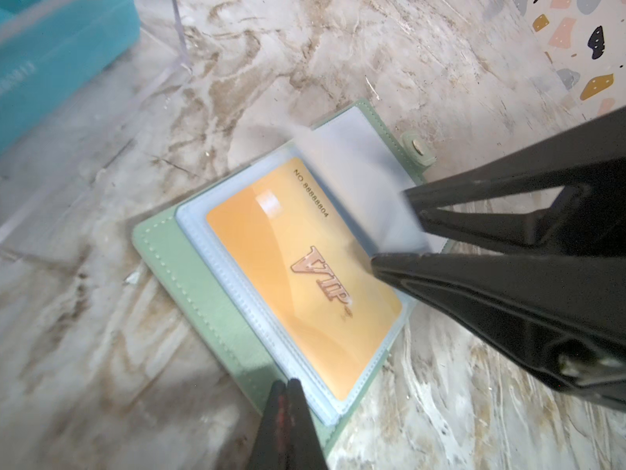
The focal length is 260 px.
[INFO] the surface at (254, 21) rearward offset from the surface at (407, 282) (cm): 4.9
[INFO] how much farther the surface at (547, 122) is than the surface at (168, 390) (cm): 29.9
[INFO] closest between the surface at (44, 425) and the surface at (77, 78): surface at (44, 425)
[INFO] the surface at (224, 256) z distance from camera (cm): 9.5
